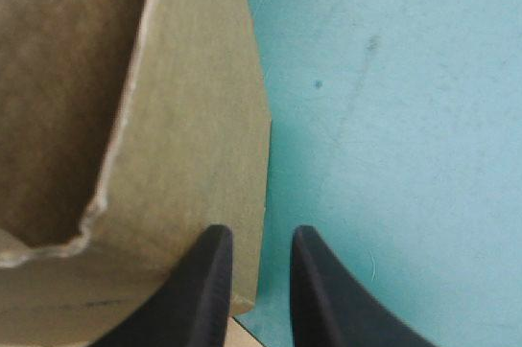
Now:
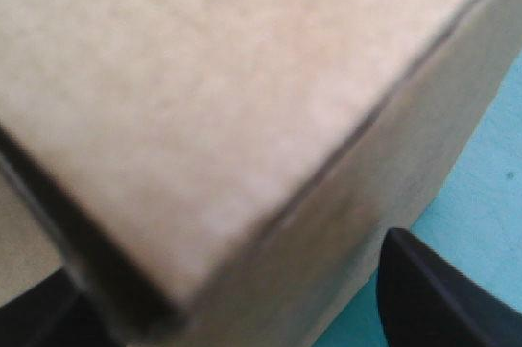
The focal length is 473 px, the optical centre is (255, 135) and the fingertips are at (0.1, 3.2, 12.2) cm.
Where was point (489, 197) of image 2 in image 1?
[309, 106]
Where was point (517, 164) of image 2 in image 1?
[321, 74]
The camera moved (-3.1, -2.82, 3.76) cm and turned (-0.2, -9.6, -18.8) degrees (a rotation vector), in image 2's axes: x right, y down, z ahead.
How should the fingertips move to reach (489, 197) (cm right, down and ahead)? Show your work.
Same point in image 1: (309, 106)
Lens distortion: small
Corrected for the turn = (309, 106) rotated by (0.2, 9.6, 18.8) degrees = (397, 136)
Shift in x = 397 − 489 = -92 px
Pixels from centre = 397 − 255 = 142 px
Depth = (focal length × move right − pixels from centre × move ahead) ÷ shift = (473 × (-3.1) − 142 × 3.76) ÷ (-92) = (-1466.3 − 533.92) ÷ (-92) = -2000.22 ÷ (-92) = 21.7 cm
Right of the camera = (x − centre x) × depth ÷ focal length = (489 − 255) × 21.7 ÷ 473 = 10.7 cm
Down from the camera = (y − centre y) × depth ÷ focal length = (197 − 135) × 21.7 ÷ 473 = 2.8 cm
From the fingertips = (right, down, depth) − fingertips = (10.7, 2.8, 21.7) − (0.1, 3.2, 12.2) = (10.6, -0.4, 9.5) cm
Between the fingers? no
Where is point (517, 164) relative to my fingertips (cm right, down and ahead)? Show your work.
Same point in image 1: (321, 74)
Lens distortion: small
Corrected for the turn = (321, 74) rotated by (0.2, 9.6, 18.8) degrees = (421, 109)
Shift in x = 421 − 517 = -96 px
Pixels from centre = 421 − 255 = 166 px
Depth = (focal length × move right − pixels from centre × move ahead) ÷ shift = (473 × (-3.1) − 166 × 3.76) ÷ (-96) = (-1466.3 − 624.16) ÷ (-96) = -2090.46 ÷ (-96) = 21.8 cm
Right of the camera = (x − centre x) × depth ÷ focal length = (517 − 255) × 21.8 ÷ 473 = 12.1 cm
Down from the camera = (y − centre y) × depth ÷ focal length = (164 − 135) × 21.8 ÷ 473 = 1.3 cm
From the fingertips = (right, down, depth) − fingertips = (12.1, 1.3, 21.8) − (0.1, 3.2, 12.2) = (12.0, -1.9, 9.6) cm
Between the fingers? no
